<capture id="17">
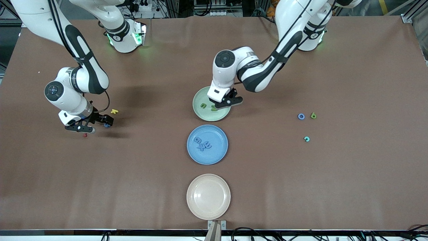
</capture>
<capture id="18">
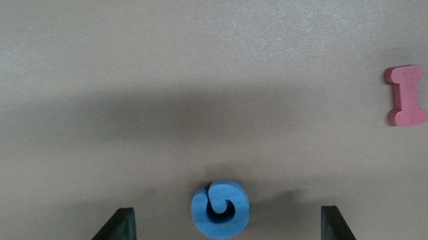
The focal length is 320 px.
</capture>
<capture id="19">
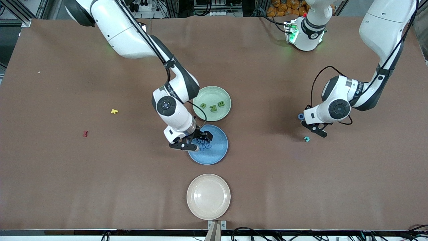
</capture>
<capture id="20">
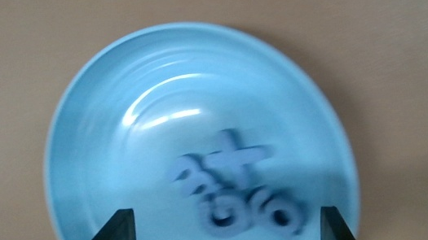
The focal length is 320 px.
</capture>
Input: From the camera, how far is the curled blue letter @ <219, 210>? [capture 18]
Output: 17 cm.
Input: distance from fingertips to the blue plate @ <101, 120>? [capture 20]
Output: 11 cm.
